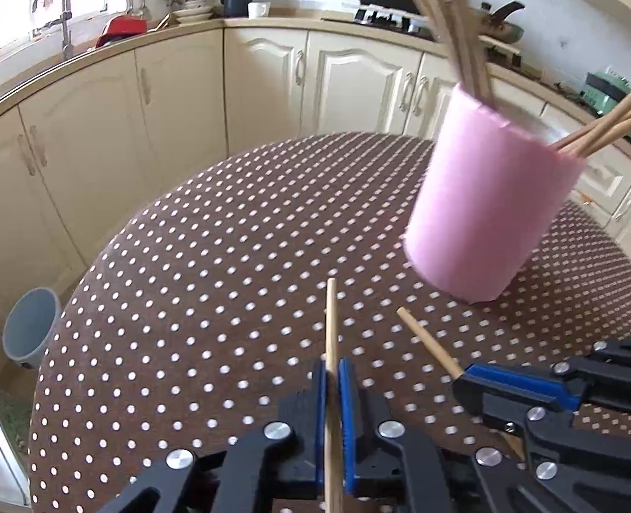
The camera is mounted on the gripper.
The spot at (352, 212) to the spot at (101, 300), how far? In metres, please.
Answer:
0.180 metres or so.
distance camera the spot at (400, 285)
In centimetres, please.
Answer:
About 18.1 centimetres from the camera.
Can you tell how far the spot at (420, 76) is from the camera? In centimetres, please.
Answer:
It's about 84.8 centimetres away.
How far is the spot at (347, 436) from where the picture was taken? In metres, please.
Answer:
Around 0.075 metres.
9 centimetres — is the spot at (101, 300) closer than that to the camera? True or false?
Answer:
False
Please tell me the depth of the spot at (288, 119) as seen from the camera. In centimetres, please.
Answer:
121.6 centimetres.
